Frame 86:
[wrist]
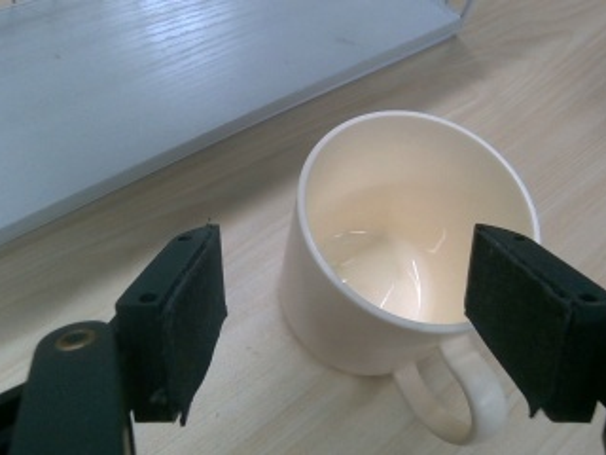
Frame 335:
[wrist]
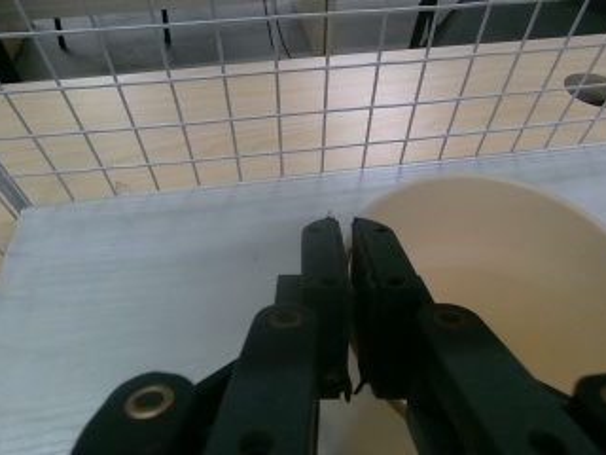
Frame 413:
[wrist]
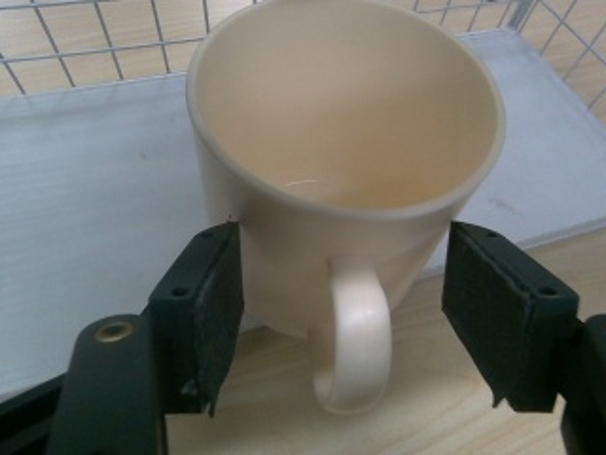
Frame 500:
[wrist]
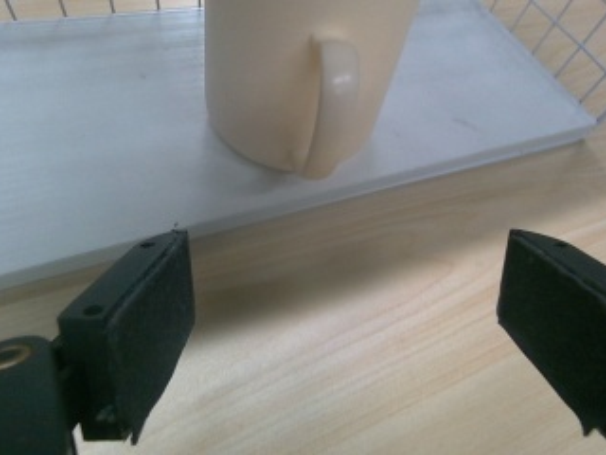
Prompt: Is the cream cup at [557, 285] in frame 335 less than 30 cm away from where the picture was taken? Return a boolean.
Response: true

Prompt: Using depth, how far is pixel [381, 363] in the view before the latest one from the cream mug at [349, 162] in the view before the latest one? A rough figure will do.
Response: 12 cm

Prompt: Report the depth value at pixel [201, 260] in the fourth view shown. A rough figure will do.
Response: 18 cm

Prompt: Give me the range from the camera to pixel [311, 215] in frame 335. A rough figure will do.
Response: 23 cm

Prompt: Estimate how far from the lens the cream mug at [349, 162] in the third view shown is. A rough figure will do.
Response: 19 cm

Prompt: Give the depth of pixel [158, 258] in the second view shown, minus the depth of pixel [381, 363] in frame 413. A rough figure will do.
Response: 13 cm

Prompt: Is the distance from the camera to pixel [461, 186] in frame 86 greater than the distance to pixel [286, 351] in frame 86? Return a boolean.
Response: false

